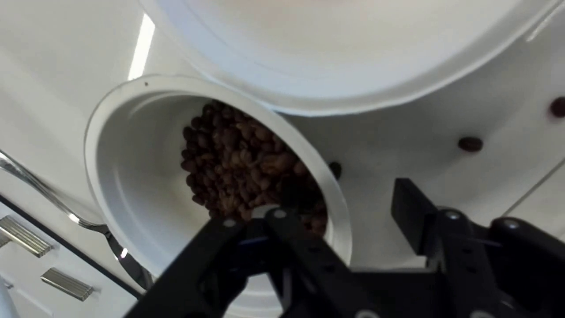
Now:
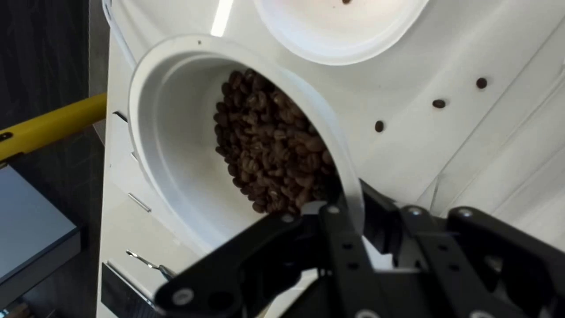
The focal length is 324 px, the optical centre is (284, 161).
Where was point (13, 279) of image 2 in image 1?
out of view
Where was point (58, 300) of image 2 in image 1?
out of view
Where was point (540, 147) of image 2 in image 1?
out of view
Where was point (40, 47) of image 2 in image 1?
out of view
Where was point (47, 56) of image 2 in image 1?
out of view
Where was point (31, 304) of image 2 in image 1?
out of view
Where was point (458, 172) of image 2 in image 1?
hidden
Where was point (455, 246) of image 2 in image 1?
on the gripper
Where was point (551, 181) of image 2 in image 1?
out of view
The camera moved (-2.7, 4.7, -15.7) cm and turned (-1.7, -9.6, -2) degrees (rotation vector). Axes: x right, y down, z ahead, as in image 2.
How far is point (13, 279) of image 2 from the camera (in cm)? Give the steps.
In image 1: out of view, so can't triangulate
Depth ≈ 239.2 cm
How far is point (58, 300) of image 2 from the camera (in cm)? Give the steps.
In image 1: out of view, so can't triangulate
Depth ≈ 415.8 cm
